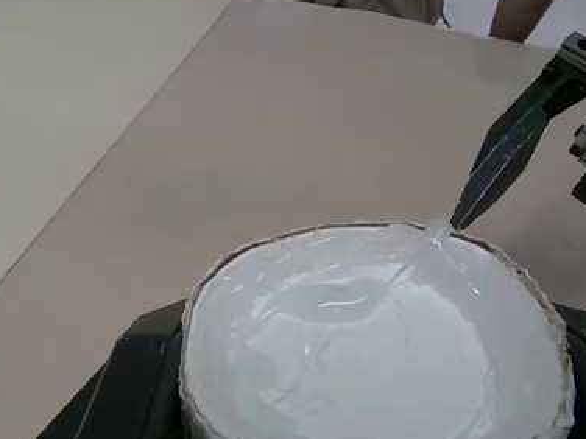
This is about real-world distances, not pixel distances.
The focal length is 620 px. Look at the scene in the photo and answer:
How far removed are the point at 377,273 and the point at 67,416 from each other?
0.05 meters

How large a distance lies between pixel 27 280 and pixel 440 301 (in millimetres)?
277

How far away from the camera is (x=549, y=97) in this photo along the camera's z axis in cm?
20.3

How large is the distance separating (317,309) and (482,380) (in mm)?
24

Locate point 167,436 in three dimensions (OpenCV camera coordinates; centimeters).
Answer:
(-1.4, 2.5, 6.8)

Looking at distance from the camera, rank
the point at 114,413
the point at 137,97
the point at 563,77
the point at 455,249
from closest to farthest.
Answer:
the point at 114,413
the point at 455,249
the point at 563,77
the point at 137,97

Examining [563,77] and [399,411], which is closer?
[399,411]

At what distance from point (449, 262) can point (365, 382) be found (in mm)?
26

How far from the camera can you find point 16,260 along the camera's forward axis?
0.32 metres

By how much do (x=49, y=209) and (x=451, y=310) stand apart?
0.32 metres

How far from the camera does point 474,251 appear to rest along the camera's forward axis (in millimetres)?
92

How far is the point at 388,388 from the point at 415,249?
27mm

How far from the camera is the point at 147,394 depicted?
0.228 ft

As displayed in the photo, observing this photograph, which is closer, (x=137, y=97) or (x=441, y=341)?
(x=441, y=341)

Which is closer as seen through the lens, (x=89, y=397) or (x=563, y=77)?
(x=89, y=397)

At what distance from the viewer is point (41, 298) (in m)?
0.30

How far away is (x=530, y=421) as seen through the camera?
0.07 metres

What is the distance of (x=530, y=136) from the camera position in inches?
7.86

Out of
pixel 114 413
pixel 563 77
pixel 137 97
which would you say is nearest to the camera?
pixel 114 413

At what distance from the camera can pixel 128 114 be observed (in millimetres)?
455

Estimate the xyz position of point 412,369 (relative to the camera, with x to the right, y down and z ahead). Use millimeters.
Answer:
(15, 19, 75)

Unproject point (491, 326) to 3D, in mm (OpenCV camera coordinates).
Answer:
(27, 14, 81)

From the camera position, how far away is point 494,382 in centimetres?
7.3
